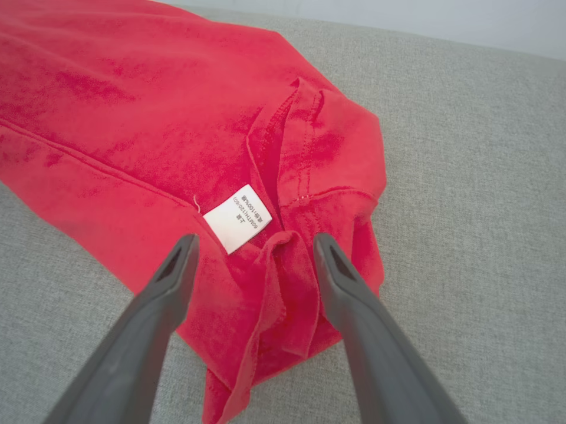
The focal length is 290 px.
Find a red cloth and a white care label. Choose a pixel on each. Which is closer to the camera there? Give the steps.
Red cloth: at (131, 106), depth ≈ 19.2 cm
White care label: at (238, 218), depth ≈ 15.6 cm
Compare the depths: 15.6 < 19.2
Closer to the camera: white care label
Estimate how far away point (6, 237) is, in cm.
17.1
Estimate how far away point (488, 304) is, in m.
0.15
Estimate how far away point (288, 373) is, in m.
0.14
